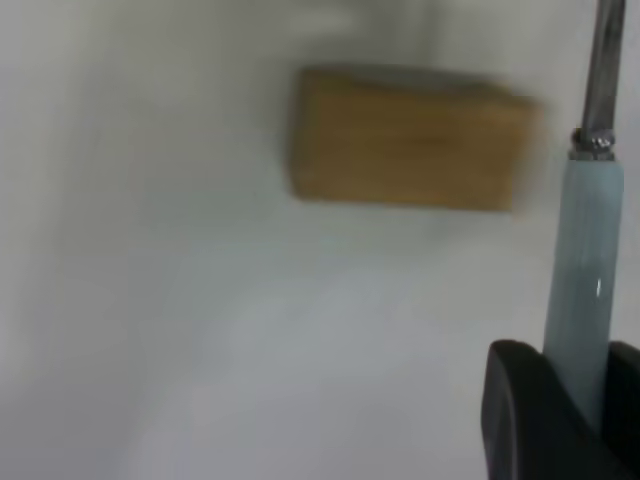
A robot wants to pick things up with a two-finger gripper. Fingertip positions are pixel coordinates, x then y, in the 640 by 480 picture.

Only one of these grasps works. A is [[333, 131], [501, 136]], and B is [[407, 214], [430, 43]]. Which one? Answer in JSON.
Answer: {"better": "B", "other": "too_narrow"}

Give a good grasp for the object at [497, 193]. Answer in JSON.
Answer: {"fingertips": [[390, 220], [423, 34]]}

